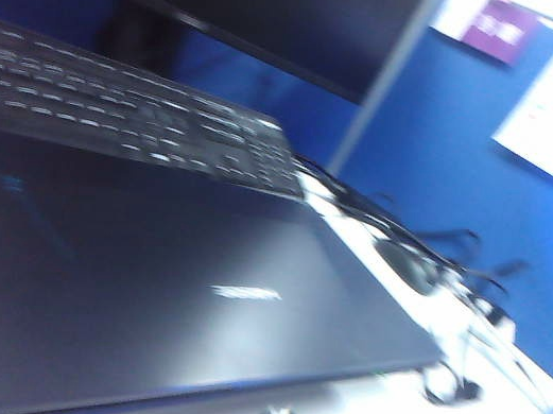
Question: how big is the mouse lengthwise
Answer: 0.090 m

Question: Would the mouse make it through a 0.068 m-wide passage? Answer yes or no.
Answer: yes

